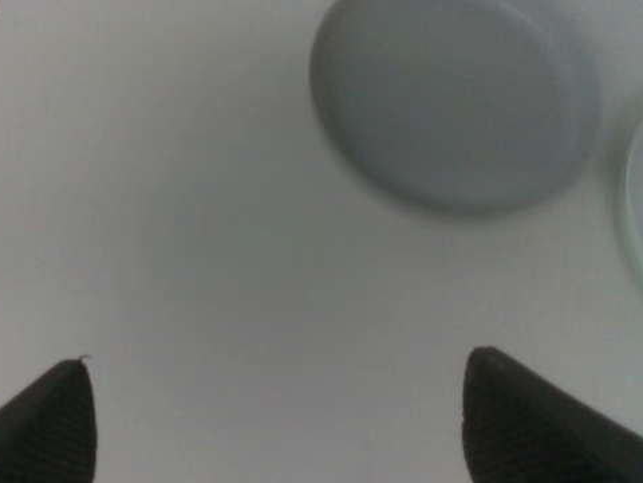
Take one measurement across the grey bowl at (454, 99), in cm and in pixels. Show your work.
Real size ≈ 19.2 cm
Edges: (315, 108), (600, 108)
Size in pixels = 600 − 315 = 285 px
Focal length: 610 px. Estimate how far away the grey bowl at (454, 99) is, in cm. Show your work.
Depth = focal length × real size / size in pixels = 610 × 19.2 / 285 = 41.1 cm
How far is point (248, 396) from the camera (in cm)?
33.2
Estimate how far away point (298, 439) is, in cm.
32.6
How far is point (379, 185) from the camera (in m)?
0.379
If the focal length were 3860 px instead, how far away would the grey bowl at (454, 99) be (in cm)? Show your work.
Depth = focal length × real size / size in pixels = 3860 × 19.2 / 285 = 260.0 cm
